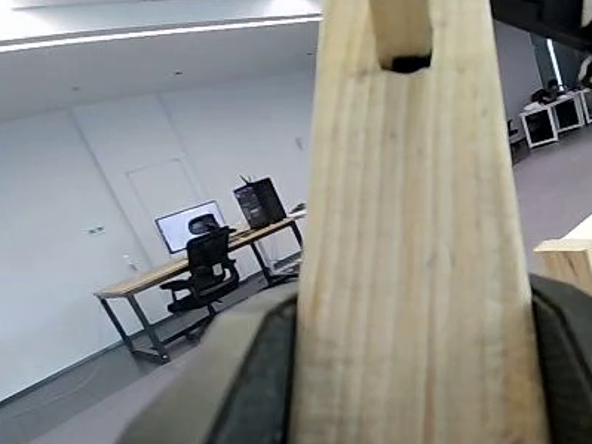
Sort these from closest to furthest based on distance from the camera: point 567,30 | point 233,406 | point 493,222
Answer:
point 233,406
point 493,222
point 567,30

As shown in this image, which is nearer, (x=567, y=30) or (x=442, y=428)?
(x=442, y=428)

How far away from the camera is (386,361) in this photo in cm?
7.6

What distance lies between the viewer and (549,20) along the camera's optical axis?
0.538 ft

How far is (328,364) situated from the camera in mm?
78

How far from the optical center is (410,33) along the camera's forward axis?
10.2 centimetres

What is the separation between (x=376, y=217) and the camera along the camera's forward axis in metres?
0.091

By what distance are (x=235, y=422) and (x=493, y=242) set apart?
5.5 cm

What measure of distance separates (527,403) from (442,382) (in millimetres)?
14

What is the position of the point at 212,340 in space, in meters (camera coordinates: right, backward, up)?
(-0.013, -0.072, -0.019)

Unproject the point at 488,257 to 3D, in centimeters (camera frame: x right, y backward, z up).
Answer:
(3.6, -8.0, -0.6)

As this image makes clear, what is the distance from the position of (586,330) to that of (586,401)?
0.040ft

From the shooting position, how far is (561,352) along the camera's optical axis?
0.061 metres

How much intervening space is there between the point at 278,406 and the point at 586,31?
0.559ft

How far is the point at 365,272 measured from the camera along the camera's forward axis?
8.5 cm

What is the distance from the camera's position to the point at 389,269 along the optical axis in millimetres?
84

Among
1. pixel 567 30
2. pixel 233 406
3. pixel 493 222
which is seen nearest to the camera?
pixel 233 406

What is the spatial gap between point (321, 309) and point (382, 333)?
0.041 ft

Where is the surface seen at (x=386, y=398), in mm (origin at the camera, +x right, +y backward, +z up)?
(15, -73, -30)

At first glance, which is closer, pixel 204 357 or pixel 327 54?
pixel 204 357

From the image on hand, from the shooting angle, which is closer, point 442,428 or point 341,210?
point 442,428

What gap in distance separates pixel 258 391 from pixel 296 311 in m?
0.022

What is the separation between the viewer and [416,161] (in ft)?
0.311
